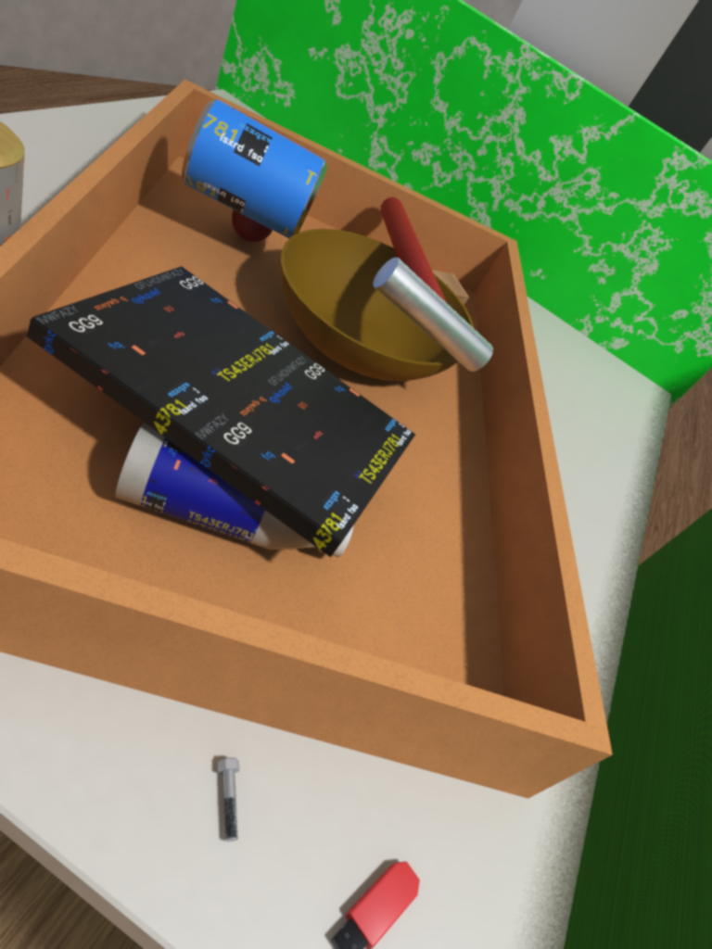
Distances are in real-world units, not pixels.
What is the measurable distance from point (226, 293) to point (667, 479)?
95.49 inches

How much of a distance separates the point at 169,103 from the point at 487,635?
0.566 metres

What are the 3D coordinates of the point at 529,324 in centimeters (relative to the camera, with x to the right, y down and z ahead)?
(16.7, -14.4, 62.3)

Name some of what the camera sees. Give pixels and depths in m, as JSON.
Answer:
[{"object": "USB stick", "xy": [378, 908], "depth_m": 0.303}, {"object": "can", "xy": [252, 169], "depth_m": 0.540}]

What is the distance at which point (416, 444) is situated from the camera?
55.1 centimetres

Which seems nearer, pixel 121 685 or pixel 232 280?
pixel 121 685

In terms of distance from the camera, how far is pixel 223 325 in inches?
17.93

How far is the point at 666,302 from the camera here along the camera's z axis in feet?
2.582

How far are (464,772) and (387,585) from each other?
0.125 m

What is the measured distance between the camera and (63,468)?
394 mm

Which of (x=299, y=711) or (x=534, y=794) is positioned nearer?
(x=299, y=711)

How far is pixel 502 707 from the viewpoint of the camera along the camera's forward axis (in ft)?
1.054

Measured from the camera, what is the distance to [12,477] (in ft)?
1.235

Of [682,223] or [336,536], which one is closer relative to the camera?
[336,536]

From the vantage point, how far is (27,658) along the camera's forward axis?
31.8 cm

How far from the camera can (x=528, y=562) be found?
1.467ft

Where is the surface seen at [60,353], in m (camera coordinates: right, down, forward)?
(-0.168, -0.069, 0.369)

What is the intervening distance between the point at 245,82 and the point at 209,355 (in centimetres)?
64.8
